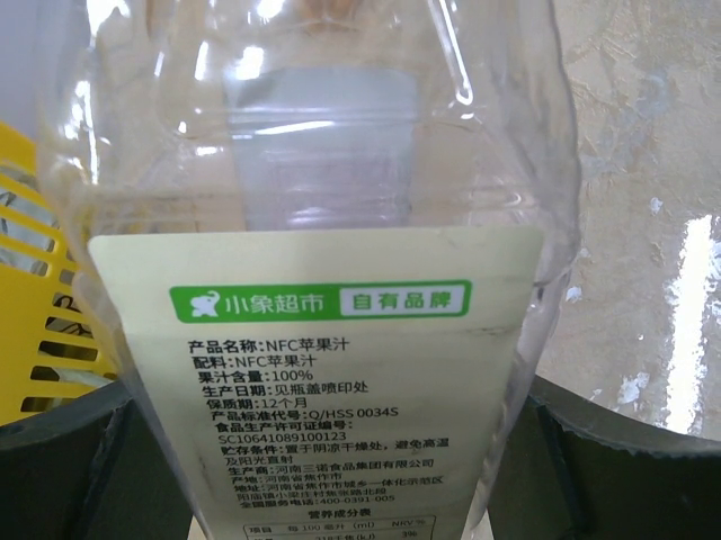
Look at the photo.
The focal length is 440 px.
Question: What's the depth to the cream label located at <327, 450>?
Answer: 7.0 centimetres

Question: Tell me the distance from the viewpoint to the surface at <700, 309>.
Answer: 23.4 centimetres

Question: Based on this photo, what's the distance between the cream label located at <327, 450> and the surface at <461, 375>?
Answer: 2.5 centimetres

